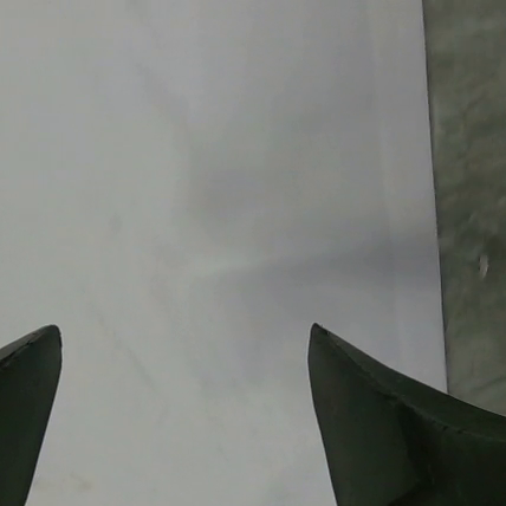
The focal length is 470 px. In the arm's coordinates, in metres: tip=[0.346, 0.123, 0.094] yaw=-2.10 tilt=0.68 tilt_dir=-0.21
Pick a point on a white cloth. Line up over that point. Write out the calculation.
White cloth: pixel (182, 182)
Going straight down, the gripper lands at: (231, 281)
Offset right in the image ≈ -0.024 m
Offset up in the image ≈ 0.046 m
Image right, in the arm's axes = (cos(yaw), sin(yaw)) = (cos(-2.10), sin(-2.10)) = (-0.505, -0.863)
Image up, in the arm's axes = (-sin(yaw), cos(yaw)) = (0.863, -0.505)
Move = offset right × image right + offset up × image up = -0.024 × (-0.505, -0.863) + 0.046 × (0.863, -0.505) = (0.052, -0.003) m
Goal = tip + move = (0.346, 0.123) + (0.052, -0.003) = (0.398, 0.120) m
Length of the move = √(0.052² + (-0.003)²) = 0.052 m
Lined up to begin with (within 0.02 m)? 0.052 ≥ 0.02, so no
